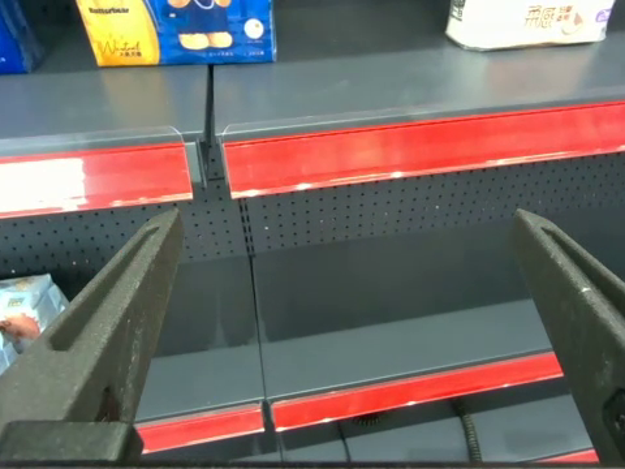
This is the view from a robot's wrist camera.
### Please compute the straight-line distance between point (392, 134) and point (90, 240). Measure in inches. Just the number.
23.9

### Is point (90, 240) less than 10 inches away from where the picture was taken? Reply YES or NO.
NO

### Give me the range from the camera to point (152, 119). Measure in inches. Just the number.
12.0

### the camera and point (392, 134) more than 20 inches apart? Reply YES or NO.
NO

